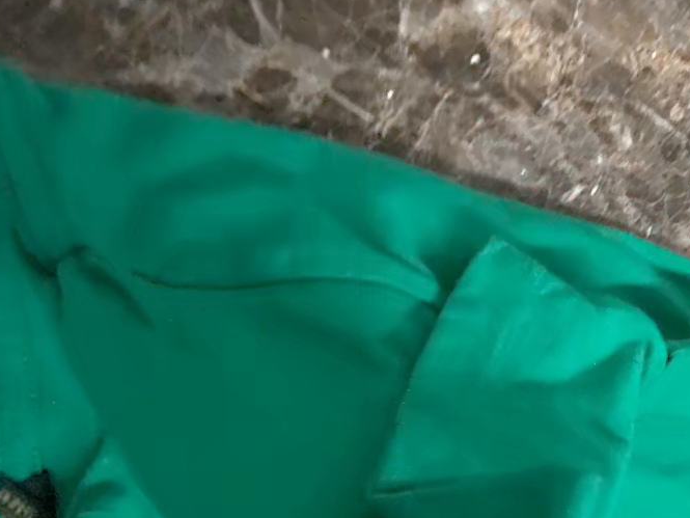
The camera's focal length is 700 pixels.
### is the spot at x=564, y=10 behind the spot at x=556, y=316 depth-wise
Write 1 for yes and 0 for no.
1

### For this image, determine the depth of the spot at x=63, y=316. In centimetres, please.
21.3

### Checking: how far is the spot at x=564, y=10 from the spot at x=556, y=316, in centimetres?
12.5

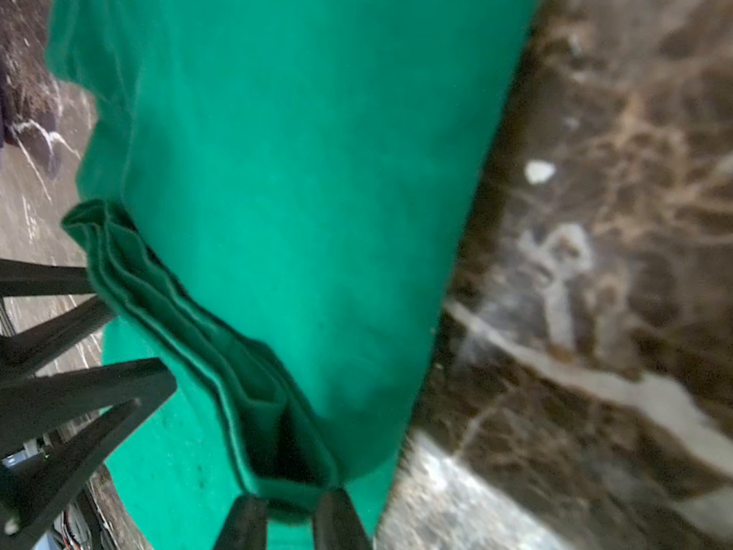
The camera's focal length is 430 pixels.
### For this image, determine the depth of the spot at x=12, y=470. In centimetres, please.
12.7

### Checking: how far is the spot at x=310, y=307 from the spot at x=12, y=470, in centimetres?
11.9

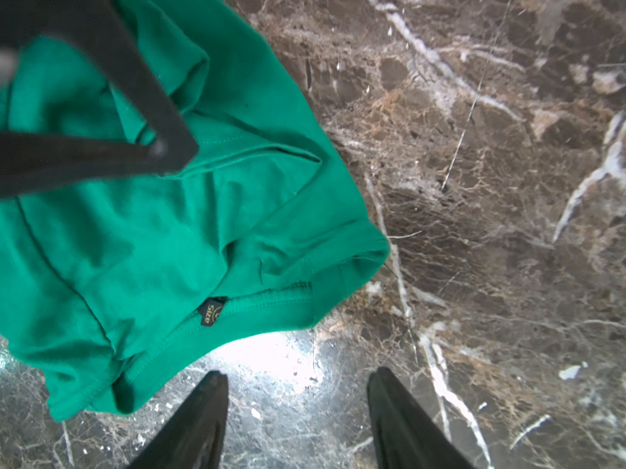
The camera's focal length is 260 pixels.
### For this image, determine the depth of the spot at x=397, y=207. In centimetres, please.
15.7

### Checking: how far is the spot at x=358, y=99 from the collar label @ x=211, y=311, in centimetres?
14.7

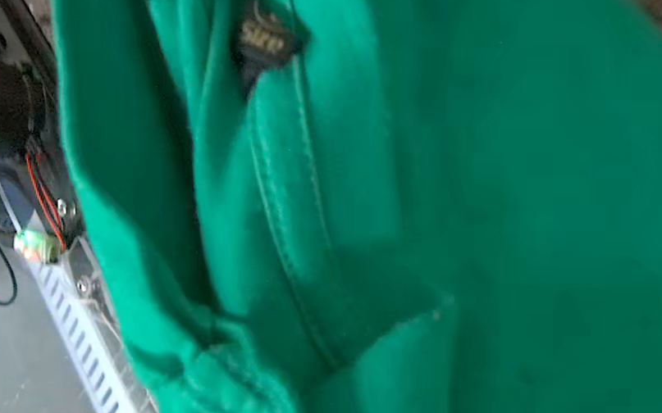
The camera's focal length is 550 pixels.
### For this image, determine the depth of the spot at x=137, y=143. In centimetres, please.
10.1

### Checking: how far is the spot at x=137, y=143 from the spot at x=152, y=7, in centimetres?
2.4

